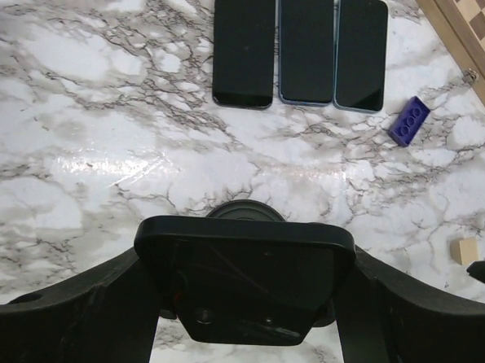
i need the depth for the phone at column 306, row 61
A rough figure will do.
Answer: 15 inches.
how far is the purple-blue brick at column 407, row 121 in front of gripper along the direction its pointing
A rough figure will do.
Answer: 11 inches.
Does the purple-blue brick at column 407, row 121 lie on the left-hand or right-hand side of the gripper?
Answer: Right.
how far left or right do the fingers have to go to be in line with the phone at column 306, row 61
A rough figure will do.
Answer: Right: 2 inches.
